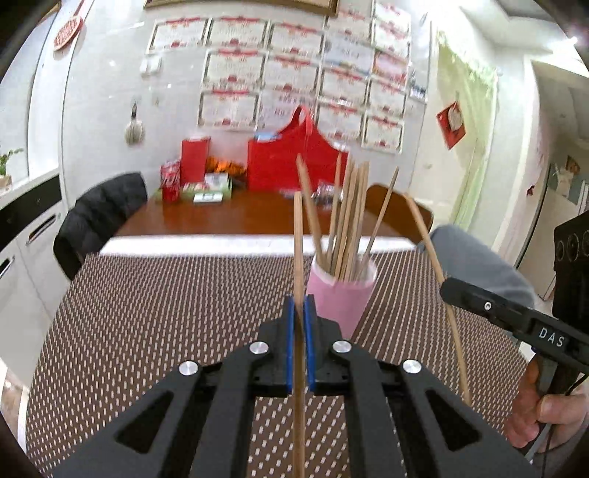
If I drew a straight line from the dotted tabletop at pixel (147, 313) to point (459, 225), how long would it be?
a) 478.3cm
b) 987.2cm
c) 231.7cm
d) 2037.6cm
c)
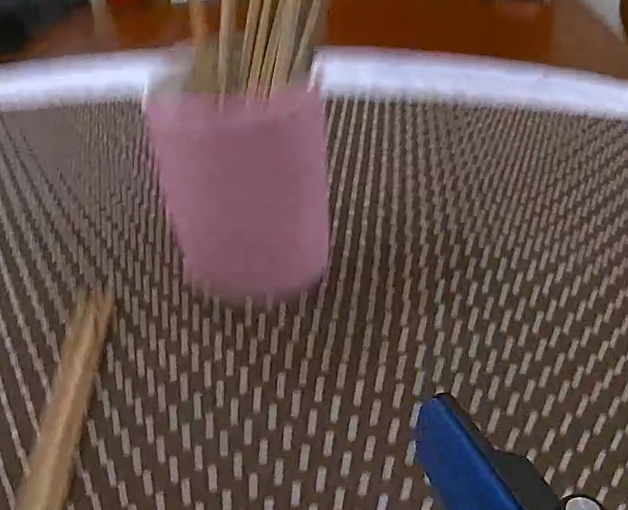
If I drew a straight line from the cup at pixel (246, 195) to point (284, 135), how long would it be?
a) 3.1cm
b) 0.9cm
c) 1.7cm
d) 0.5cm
a)
